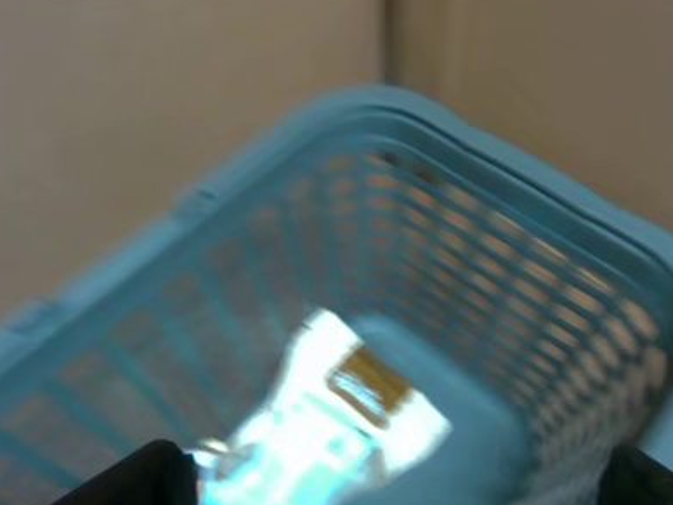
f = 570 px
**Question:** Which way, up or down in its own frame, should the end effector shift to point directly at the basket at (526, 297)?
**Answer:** Down

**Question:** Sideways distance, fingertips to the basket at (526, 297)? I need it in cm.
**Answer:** Right 10.3cm

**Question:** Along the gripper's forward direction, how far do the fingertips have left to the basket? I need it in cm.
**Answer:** ~29.6cm

